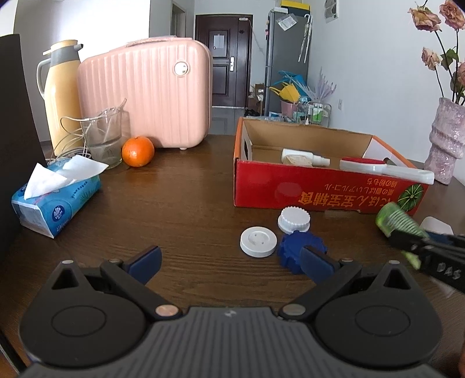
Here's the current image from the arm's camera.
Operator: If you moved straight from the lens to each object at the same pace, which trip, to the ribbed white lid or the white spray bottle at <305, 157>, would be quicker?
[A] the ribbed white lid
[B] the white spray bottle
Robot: A
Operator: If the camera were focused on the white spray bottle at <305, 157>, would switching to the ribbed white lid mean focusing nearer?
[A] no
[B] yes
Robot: B
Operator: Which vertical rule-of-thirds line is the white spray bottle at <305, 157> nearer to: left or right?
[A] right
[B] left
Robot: A
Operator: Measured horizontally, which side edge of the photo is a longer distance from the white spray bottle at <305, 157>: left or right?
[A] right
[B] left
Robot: B
